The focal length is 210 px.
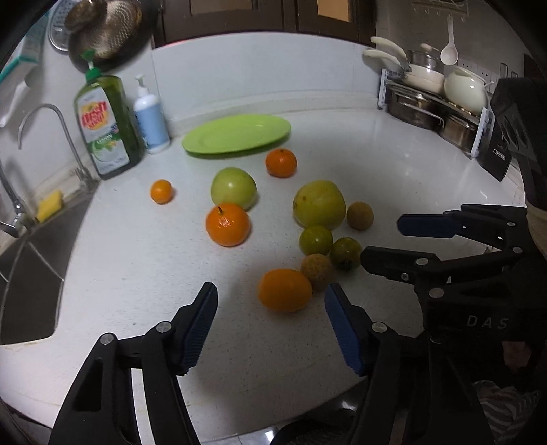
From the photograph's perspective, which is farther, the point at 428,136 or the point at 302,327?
the point at 428,136

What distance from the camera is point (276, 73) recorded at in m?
0.45

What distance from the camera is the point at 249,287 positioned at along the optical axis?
0.17 m

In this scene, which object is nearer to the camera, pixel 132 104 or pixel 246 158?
pixel 246 158

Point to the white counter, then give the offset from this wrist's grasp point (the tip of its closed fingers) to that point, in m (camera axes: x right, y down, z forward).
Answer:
[393, 164], offset (0.215, -0.153, 0.179)

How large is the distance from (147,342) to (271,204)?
0.665 feet

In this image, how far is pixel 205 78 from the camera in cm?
40.0

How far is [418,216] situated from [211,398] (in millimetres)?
210

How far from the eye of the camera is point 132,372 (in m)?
0.11

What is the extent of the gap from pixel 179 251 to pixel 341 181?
0.22m

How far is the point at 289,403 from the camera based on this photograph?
0.345 ft

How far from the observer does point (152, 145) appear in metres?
0.38

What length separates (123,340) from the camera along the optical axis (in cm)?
6.4

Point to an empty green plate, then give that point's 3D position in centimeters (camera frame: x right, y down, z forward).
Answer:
(236, 134), at (-7.3, -20.6, 40.7)

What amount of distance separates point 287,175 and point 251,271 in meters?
0.15

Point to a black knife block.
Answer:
(495, 162)

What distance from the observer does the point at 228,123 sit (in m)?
0.45

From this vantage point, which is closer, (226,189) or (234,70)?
(226,189)

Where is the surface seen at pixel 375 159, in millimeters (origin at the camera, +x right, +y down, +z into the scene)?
(183, -128, 321)

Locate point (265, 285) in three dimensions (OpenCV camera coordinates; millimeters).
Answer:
(-4, 36, 140)
